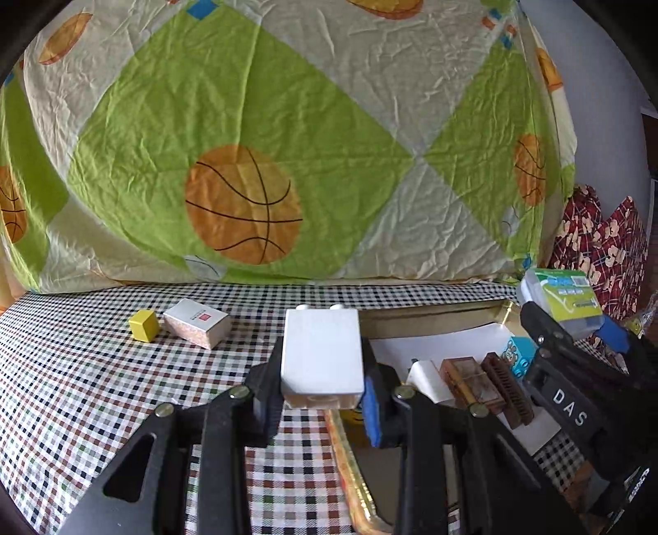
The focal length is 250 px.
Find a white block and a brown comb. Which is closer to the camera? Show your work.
White block: at (320, 359), depth ≈ 9.3 cm
Brown comb: at (519, 413), depth ≈ 15.3 cm
Comparison: 9.3 < 15.3
Closer: white block
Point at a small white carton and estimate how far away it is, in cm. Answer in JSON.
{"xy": [204, 326], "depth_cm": 24.6}
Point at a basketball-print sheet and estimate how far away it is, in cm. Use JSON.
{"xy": [252, 142], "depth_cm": 26.5}
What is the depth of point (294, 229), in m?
0.327
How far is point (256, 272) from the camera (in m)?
0.362
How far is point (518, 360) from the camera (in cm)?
20.3
